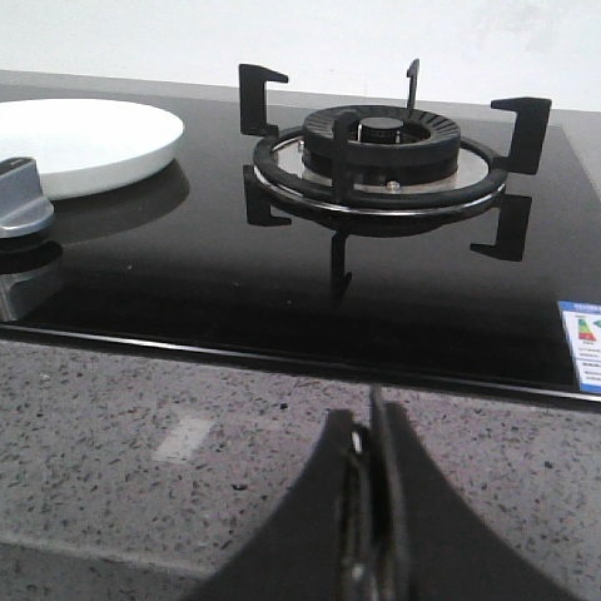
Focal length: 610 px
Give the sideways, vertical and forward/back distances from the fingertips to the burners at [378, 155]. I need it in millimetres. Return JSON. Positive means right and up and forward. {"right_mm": 9, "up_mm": 12, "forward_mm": 289}
